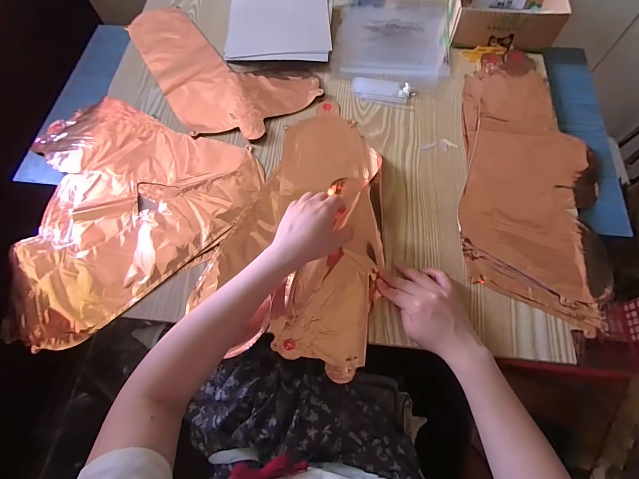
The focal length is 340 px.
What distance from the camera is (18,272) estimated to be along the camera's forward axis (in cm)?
49.9

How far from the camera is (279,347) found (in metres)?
0.442

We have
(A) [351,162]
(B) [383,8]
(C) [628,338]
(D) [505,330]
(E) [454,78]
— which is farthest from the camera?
(C) [628,338]

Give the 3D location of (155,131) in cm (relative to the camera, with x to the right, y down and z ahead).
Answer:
(-29.4, -19.4, 60.8)

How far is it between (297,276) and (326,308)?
5.9 cm

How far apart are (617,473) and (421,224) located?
51.4 cm

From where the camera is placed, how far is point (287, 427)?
46.6 centimetres

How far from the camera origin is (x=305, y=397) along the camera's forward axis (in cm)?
48.1

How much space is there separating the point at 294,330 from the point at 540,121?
0.527m

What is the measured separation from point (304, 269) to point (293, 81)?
374 mm

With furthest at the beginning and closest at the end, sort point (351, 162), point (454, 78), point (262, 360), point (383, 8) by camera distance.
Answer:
point (383, 8) → point (454, 78) → point (351, 162) → point (262, 360)

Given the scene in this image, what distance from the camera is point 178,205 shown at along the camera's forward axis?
535 mm

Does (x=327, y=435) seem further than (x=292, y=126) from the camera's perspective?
No

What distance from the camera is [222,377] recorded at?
47.3 cm

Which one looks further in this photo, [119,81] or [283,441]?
[119,81]

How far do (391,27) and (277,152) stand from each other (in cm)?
36.9

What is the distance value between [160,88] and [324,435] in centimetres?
66.0

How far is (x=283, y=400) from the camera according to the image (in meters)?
0.472

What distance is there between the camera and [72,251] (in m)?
0.511

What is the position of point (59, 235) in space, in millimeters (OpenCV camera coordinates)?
(-400, -6, 520)

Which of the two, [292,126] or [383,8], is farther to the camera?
[383,8]

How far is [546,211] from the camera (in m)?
0.507

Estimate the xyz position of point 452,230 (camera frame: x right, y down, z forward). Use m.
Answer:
(0.196, -0.013, 0.500)
